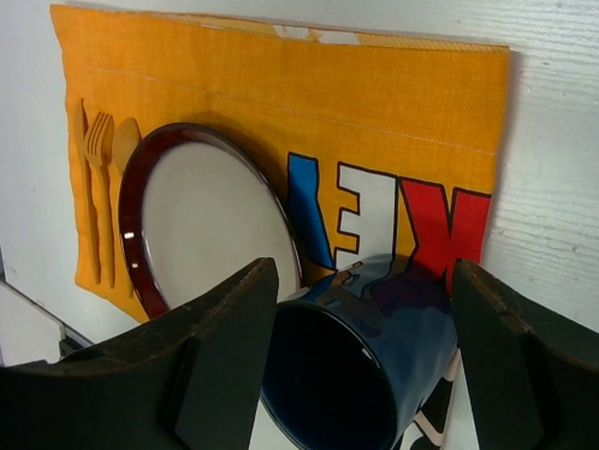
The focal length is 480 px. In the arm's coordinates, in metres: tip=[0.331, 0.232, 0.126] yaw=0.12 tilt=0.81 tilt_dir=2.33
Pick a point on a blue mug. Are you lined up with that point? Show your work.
Blue mug: at (363, 339)
Where the gripper would land if lowered straight down: (482, 198)
Error right in the picture ≈ -0.024 m
Error up in the picture ≈ -0.050 m
Picture right, in the arm's axes = (cos(yaw), sin(yaw)) = (cos(0.12), sin(0.12)) = (0.993, 0.120)
Picture up, in the arm's axes = (-sin(yaw), cos(yaw)) = (-0.120, 0.993)
Move = error right × picture right + error up × picture up = -0.024 × (0.993, 0.120) + (-0.050) × (-0.120, 0.993) = (-0.018, -0.053) m
Goal = tip + move = (0.331, 0.232) + (-0.018, -0.053) = (0.313, 0.179) m
Distance to move = √((-0.018)² + (-0.053)²) = 0.056 m
Lined up (within 0.02 m)? 0.056 ≥ 0.02, so no
